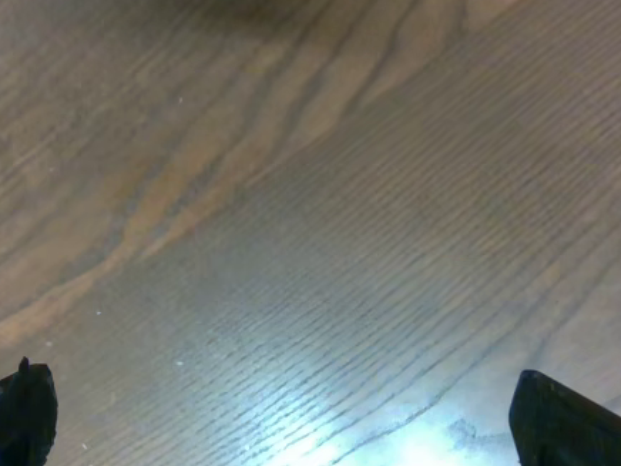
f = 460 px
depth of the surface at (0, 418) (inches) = 2.9
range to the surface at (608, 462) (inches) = 2.8
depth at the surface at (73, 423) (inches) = 10.8
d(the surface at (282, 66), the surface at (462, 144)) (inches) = 4.2
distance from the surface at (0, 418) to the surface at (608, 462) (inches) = 3.8
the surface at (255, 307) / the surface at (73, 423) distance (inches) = 5.4
